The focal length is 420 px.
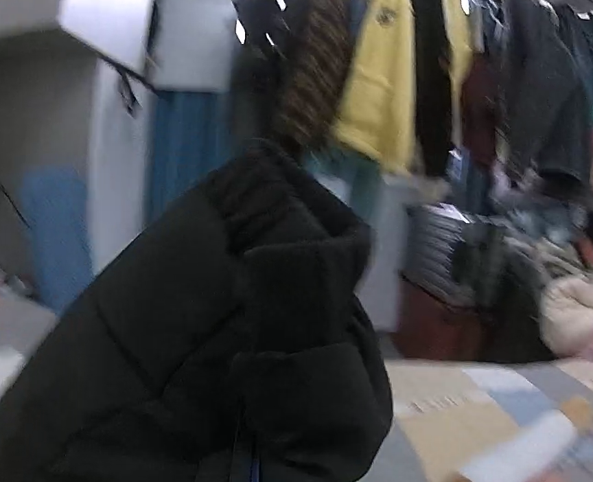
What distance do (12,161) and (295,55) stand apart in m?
0.990

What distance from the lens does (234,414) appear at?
10.1 cm

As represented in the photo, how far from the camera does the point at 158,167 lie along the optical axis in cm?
198.5

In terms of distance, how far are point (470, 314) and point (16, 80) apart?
207.4 cm

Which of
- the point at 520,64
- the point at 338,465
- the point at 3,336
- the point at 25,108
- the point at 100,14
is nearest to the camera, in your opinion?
the point at 338,465

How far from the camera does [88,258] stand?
1218mm

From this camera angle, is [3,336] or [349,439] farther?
[3,336]

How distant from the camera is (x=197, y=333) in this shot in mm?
106

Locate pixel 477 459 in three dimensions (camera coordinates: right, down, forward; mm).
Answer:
(253, 285, 480)

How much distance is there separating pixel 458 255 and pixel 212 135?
1.279 metres

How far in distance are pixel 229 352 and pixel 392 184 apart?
2265mm

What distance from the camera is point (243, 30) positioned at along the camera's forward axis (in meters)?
1.317

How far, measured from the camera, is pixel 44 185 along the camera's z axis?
0.913 m

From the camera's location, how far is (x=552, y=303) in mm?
1634

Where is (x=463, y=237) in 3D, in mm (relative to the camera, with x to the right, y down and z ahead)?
(729, -31, 1752)

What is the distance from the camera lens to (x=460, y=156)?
7.178ft

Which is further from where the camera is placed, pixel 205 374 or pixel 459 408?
pixel 459 408

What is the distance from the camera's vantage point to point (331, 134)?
119.1cm

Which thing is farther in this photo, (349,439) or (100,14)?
(100,14)

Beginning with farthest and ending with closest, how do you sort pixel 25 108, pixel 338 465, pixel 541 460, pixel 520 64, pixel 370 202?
1. pixel 370 202
2. pixel 520 64
3. pixel 25 108
4. pixel 541 460
5. pixel 338 465

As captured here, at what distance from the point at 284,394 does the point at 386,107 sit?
1.179 meters

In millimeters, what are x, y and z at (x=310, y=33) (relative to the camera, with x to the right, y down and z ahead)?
(46, -574, 1063)

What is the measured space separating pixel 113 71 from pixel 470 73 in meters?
1.336
